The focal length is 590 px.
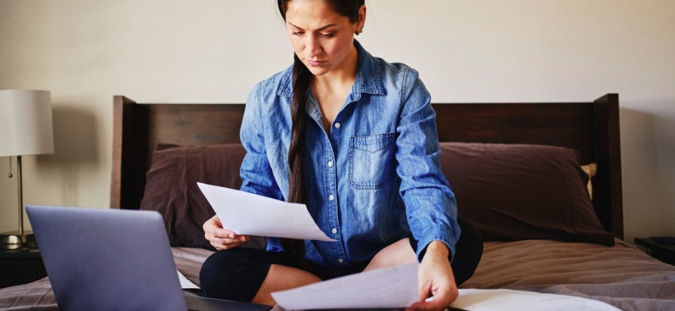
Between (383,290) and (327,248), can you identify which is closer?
(383,290)

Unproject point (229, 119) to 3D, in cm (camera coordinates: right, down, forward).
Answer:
(-45, -15, 243)

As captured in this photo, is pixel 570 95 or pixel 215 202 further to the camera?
pixel 570 95

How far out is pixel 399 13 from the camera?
2469 millimetres

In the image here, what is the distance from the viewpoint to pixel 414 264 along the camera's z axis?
2.40ft

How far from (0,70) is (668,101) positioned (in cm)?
284

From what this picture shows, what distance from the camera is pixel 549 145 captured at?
241 centimetres

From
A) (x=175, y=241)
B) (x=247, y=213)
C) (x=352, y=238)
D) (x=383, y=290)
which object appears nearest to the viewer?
(x=383, y=290)

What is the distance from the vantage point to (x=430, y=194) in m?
1.12

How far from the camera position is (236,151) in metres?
2.14

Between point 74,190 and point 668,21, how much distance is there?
261cm

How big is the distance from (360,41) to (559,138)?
92cm

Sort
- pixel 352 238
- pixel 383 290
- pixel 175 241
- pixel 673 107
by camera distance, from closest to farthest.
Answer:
pixel 383 290
pixel 352 238
pixel 175 241
pixel 673 107

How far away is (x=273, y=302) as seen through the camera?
115 centimetres

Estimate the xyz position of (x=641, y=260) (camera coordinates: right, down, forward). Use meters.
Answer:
(0.86, 0.30, 1.66)

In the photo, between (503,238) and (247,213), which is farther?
(503,238)

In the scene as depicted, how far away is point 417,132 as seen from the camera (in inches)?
47.5

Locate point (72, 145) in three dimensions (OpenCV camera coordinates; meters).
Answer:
(-1.14, -0.04, 2.51)

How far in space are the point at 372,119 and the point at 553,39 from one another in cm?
152

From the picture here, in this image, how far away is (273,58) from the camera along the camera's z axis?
2479 mm

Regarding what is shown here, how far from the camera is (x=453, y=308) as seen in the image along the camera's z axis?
3.06 feet

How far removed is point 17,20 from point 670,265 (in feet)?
8.56

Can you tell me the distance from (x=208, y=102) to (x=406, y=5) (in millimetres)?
932
